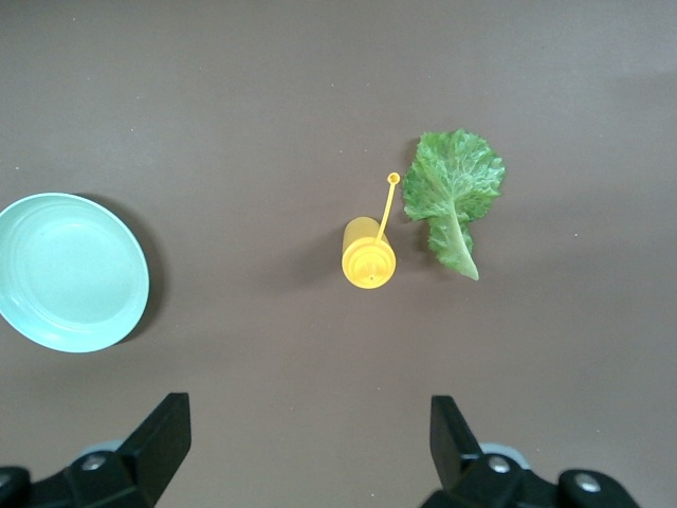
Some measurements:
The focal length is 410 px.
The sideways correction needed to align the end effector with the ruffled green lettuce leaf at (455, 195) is 5.7 in right.
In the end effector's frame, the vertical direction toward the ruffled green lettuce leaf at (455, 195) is up.
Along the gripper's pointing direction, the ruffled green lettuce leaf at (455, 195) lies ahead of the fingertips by 12.3 in.
